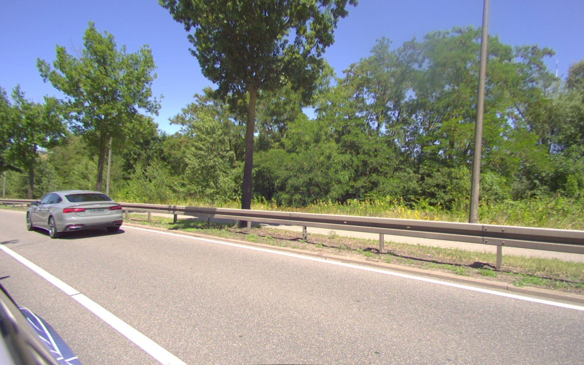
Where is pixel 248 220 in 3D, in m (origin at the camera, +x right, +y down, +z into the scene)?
(-1.03, 1.02, 8.14)

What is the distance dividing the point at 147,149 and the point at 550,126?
47897mm

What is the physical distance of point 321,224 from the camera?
22.0 feet

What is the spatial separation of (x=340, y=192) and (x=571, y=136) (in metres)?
14.0

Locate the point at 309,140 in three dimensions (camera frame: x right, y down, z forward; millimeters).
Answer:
(1413, -2645, 19888)

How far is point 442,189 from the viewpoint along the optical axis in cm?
1637

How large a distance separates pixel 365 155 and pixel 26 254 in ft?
67.3

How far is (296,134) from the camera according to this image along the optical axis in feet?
72.0

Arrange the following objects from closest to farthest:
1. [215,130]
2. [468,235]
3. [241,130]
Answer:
[468,235]
[215,130]
[241,130]

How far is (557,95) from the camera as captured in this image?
19.8 meters

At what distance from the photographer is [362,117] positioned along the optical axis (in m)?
21.1

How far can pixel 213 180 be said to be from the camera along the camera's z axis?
75.7ft

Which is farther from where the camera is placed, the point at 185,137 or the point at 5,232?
the point at 185,137

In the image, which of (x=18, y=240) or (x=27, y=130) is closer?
(x=18, y=240)

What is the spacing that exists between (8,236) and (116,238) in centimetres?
404

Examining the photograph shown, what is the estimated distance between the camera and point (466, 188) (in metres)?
13.7

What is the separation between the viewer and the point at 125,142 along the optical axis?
20.3 m

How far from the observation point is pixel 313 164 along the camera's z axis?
17910mm

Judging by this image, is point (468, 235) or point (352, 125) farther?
point (352, 125)

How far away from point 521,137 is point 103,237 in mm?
21069

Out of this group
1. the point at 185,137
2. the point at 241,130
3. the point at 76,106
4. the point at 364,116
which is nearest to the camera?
the point at 76,106

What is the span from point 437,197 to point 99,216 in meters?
15.9

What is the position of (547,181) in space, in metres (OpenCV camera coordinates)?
(14.92, -0.01, 17.44)
